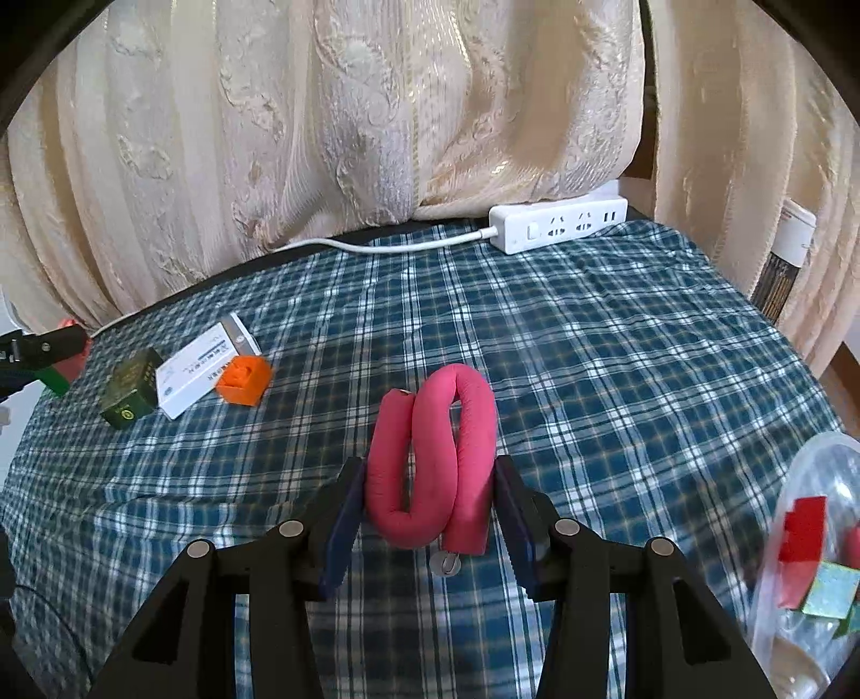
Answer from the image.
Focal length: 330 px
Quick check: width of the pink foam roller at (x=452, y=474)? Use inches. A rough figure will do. 2
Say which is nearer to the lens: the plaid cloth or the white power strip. plaid cloth
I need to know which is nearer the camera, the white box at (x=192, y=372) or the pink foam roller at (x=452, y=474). pink foam roller
